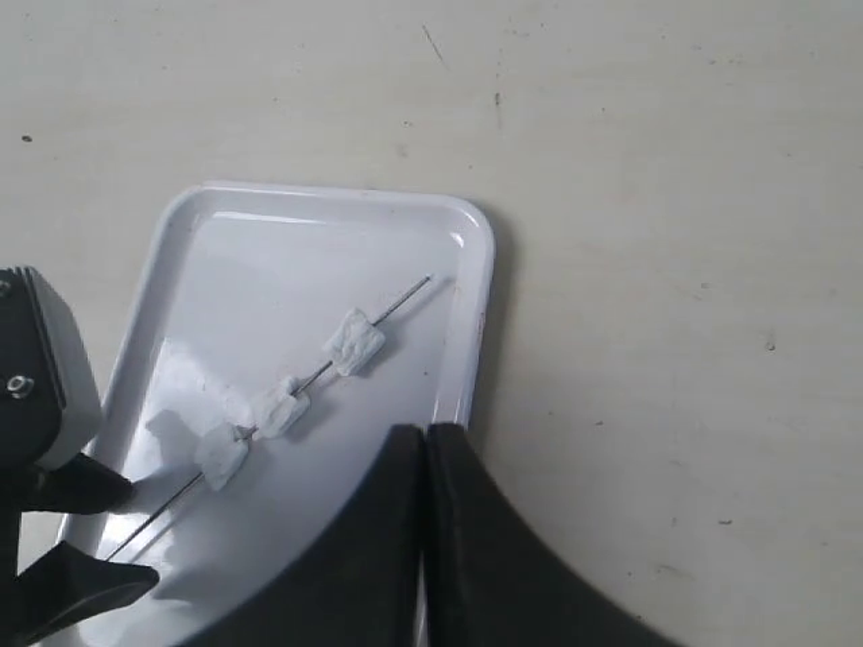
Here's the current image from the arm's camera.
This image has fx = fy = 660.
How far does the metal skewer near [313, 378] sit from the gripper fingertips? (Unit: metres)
approximately 0.222 metres
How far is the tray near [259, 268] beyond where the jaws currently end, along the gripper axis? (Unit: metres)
approximately 0.248 metres
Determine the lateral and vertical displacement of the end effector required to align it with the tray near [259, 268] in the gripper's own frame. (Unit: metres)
left 0.090 metres; down 0.042 metres
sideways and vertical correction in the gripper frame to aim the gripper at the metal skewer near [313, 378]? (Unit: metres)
left 0.055 metres; down 0.084 metres
